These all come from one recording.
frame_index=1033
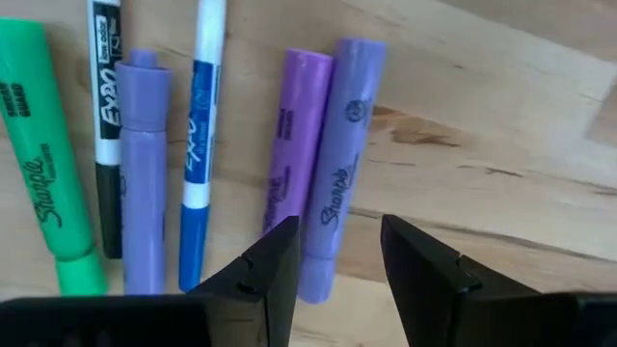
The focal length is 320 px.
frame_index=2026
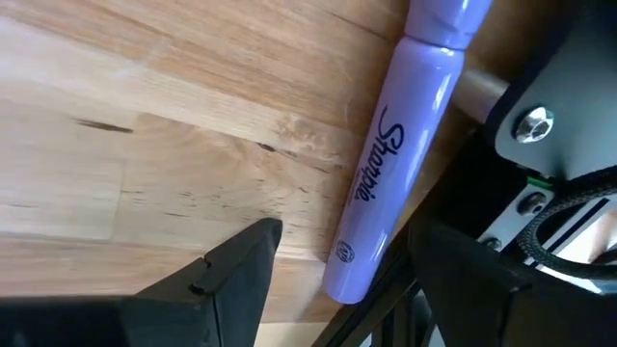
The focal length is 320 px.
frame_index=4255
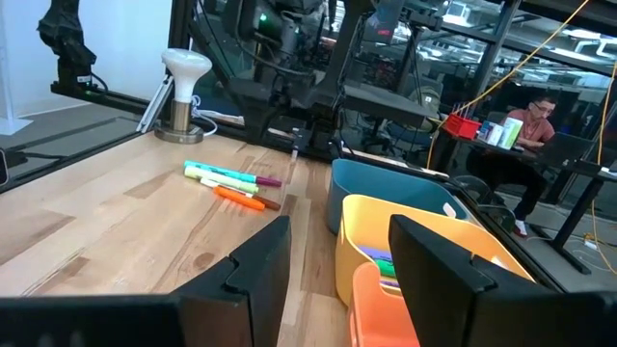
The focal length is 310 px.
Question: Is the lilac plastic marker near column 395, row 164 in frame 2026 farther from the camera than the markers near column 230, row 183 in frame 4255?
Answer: Nope.

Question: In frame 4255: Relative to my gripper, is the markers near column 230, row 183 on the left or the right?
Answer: Left.

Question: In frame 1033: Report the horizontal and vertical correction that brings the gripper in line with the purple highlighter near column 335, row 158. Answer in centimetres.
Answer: 0.1 cm to the left, 2.0 cm up.

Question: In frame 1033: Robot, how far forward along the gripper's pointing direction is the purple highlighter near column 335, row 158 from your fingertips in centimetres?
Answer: 1.8 cm.

